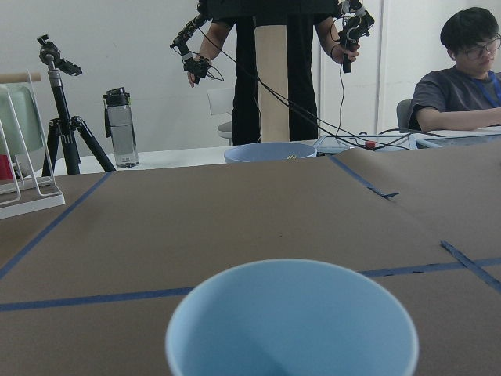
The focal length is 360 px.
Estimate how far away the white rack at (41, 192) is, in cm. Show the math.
True size ≈ 18.3 cm
Opposite edges: (32, 74), (32, 211)
Size in the image = 211 - 74 = 137 px
Distance from the camera = focal length × true size / size in the image = 360 × 18.3 / 137 = 48.1 cm
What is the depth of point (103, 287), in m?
0.300
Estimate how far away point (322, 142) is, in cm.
113.7
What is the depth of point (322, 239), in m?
0.361
